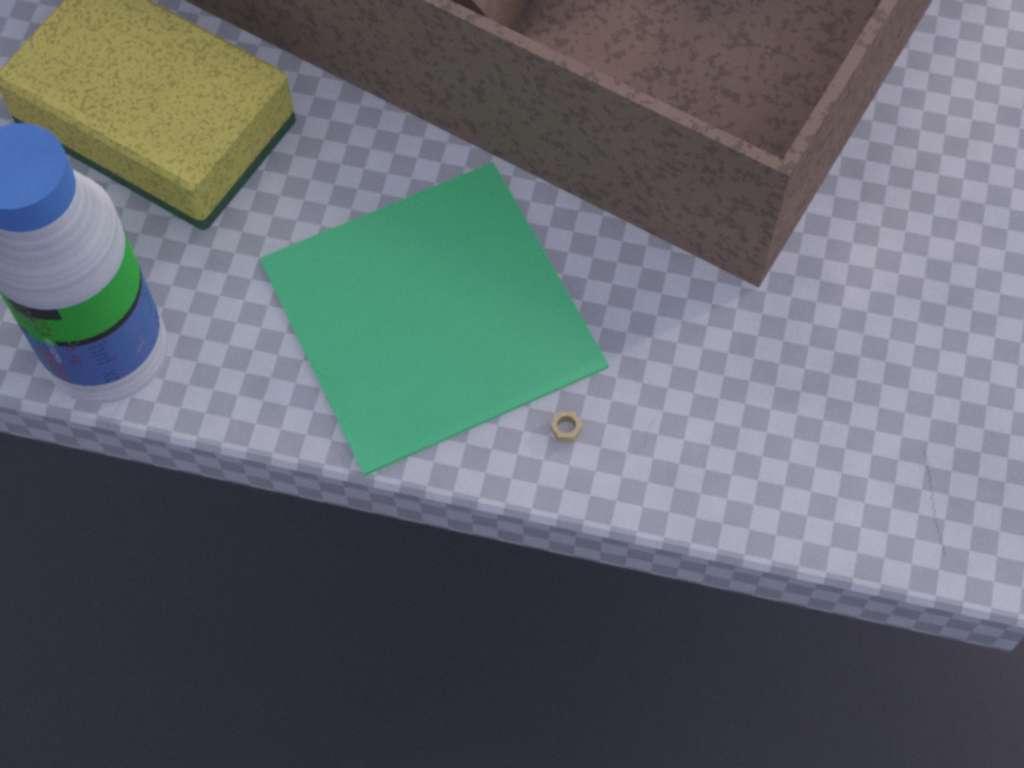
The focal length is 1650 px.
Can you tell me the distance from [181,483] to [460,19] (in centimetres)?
86.9

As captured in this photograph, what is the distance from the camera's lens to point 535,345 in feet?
1.931

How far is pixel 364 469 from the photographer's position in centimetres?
56.8

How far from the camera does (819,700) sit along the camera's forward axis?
1.285 m

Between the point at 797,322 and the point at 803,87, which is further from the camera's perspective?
the point at 803,87

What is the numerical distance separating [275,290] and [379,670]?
745 mm

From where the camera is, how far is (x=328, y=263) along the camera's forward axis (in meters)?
0.604

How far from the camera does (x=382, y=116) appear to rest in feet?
2.081

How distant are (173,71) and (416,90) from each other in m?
0.090

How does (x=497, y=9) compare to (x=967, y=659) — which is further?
(x=967, y=659)

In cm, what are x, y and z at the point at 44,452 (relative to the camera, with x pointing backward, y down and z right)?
(-137.9, 5.7, -39.2)

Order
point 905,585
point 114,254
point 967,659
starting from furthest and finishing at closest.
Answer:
point 967,659 > point 905,585 > point 114,254

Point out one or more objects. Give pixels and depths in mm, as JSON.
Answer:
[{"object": "bottle", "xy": [73, 274], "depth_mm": 507}, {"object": "sponge", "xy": [150, 102], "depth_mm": 600}]

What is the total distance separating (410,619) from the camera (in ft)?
4.314

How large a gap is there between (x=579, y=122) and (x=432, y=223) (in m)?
0.071

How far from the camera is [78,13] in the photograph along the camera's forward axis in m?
0.618

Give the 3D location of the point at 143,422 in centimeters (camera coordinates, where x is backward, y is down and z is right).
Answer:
(-57.9, 1.4, -13.0)

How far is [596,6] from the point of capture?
0.653m
